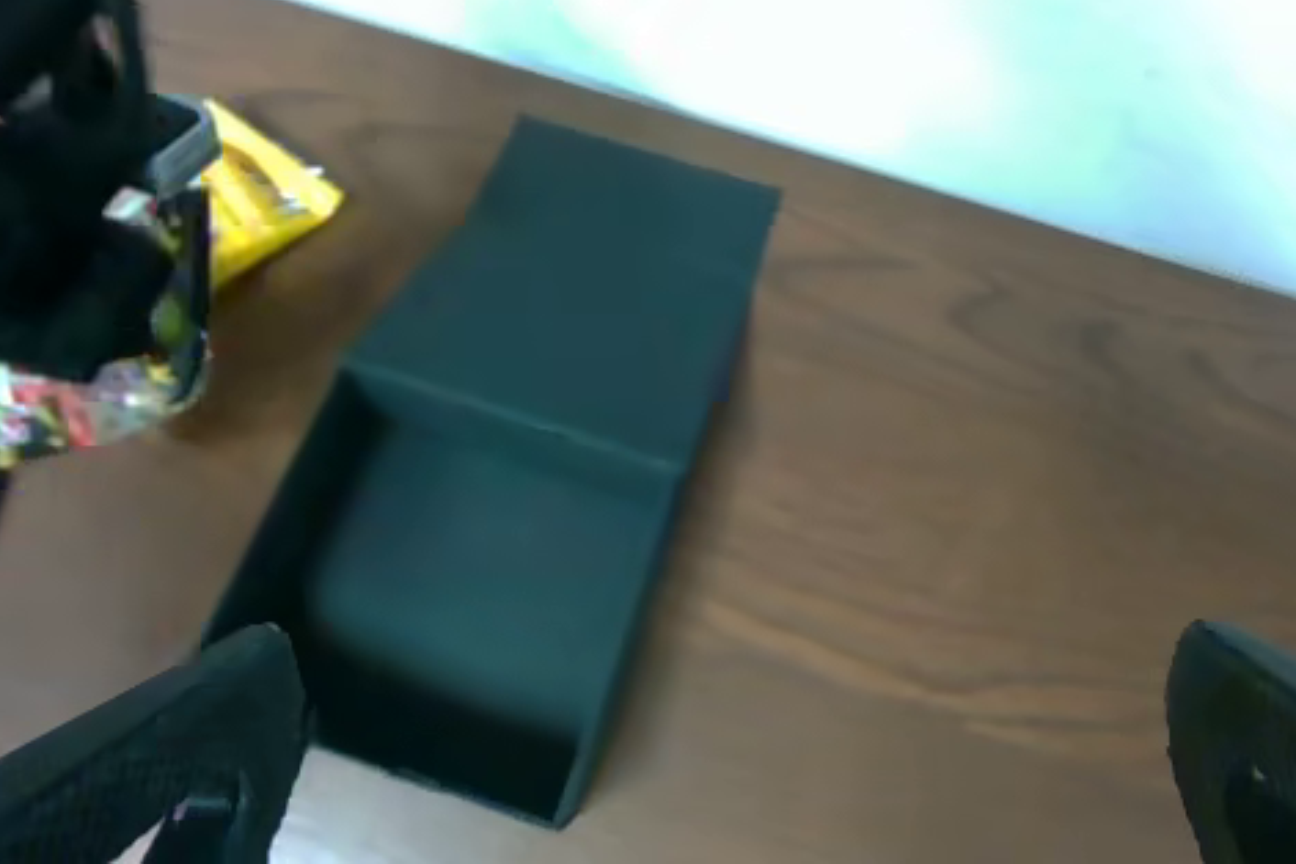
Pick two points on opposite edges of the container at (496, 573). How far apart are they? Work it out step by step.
True span ≈ 42.8 cm
Edge pixels: (380, 766), (601, 138)
Apparent span = √((601 - 380)² + (766 - 138)²) = 666 px
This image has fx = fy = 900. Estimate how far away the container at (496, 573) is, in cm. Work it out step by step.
Distance = focal length · true span / apparent span = 900 · 42.8 / 666 = 57.8 cm
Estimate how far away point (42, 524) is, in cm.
52.0
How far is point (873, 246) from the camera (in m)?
0.635
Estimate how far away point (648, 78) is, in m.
0.661
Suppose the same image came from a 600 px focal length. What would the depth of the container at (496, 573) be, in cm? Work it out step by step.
Distance = focal length · true span / apparent span = 600 · 42.8 / 666 = 38.6 cm
